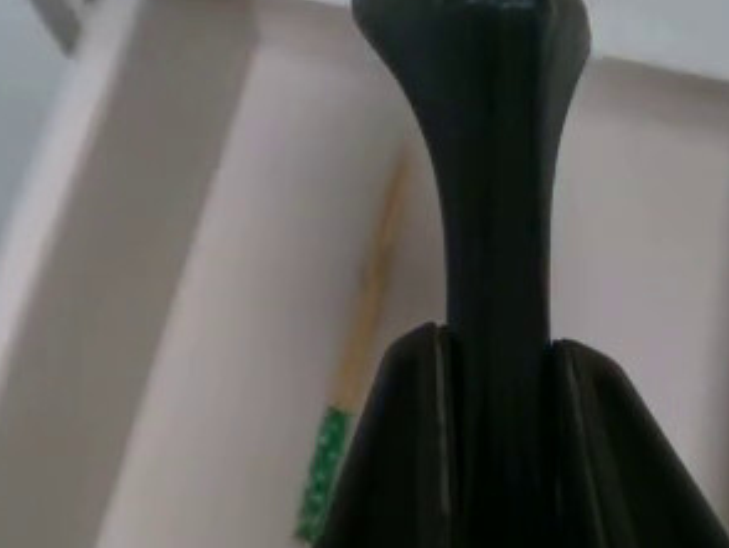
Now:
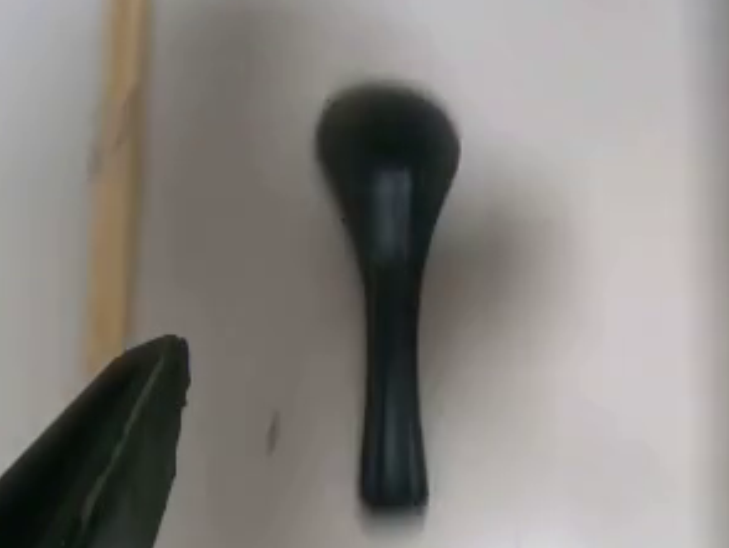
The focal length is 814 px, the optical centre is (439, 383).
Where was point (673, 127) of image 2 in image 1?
[693, 326]
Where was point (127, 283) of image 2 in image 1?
[361, 360]
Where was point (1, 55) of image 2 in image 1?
[318, 226]
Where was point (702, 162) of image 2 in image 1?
[708, 349]
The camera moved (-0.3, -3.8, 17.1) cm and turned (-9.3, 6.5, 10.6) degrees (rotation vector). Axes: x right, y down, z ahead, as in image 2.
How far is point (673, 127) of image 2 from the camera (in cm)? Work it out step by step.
Same point in image 1: (693, 326)
Lens distortion: small
With the camera's turn undone = (693, 326) rotated by (9.3, -6.5, -10.6) degrees = (574, 157)
Shift in x = 574 − 673 = -99 px
Pixels from centre = 574 − 439 = 135 px
Depth = (focal length × move right − pixels from centre × move ahead) ÷ shift = (814 × (-0.3) − 135 × 17.1) ÷ (-99) = (-244.2 − 2308.5) ÷ (-99) = -2552.7 ÷ (-99) = 25.8 cm
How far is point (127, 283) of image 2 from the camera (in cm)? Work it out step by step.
Same point in image 1: (361, 360)
Lens distortion: small
With the camera's turn undone = (361, 360) rotated by (9.3, -6.5, -10.6) degrees = (249, 249)
Shift in x = 249 − 127 = 122 px
Pixels from centre = 249 − 439 = -190 px
Depth = (focal length × move right − pixels from centre × move ahead) ÷ shift = (814 × (-0.3) − (-190) × 17.1) ÷ 122 = (-244.2 − (-3249)) ÷ 122 = 3004.8 ÷ 122 = 24.6 cm
